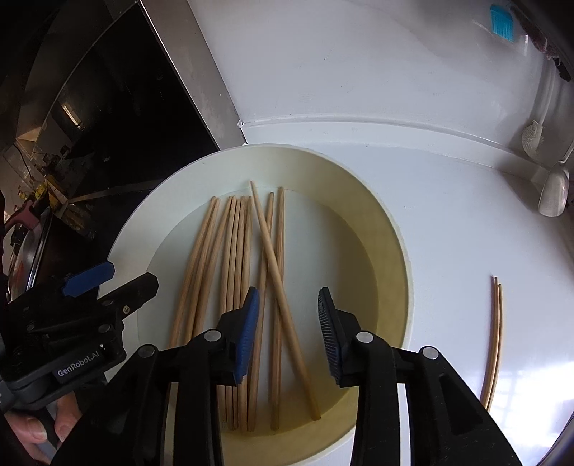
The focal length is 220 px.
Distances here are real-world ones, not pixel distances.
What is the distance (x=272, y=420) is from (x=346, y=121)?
0.35 m

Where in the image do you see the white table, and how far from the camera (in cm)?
(448, 222), 20.6 cm

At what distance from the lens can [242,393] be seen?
0.488 feet

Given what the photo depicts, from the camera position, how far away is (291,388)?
147 millimetres

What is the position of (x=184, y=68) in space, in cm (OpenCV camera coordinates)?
(-11.7, -19.9, 16.8)

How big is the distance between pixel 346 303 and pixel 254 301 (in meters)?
0.09

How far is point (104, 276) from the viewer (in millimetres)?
150

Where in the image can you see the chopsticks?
[245,286]

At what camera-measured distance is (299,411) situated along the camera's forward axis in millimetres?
136

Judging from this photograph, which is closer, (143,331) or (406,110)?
(143,331)

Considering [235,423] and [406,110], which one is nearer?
[235,423]

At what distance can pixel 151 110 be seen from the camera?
20.7 cm

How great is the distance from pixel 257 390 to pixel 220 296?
9.0 cm

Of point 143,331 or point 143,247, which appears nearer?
point 143,331

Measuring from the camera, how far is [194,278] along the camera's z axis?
21.3 cm

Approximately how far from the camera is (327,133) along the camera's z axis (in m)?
0.29

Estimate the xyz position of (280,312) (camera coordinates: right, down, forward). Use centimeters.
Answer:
(-0.6, 5.7, 17.8)

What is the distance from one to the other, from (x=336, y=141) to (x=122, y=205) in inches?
17.30

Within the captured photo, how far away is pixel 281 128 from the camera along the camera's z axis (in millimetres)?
298

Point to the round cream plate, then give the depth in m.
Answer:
(393,258), 0.137 m
